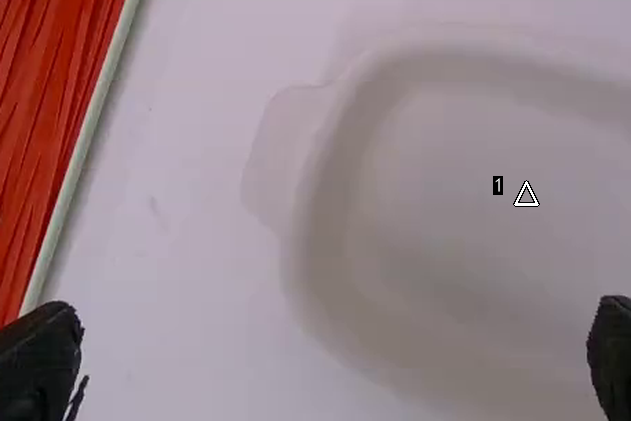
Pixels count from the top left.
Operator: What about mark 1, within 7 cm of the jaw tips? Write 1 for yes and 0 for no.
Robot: 0
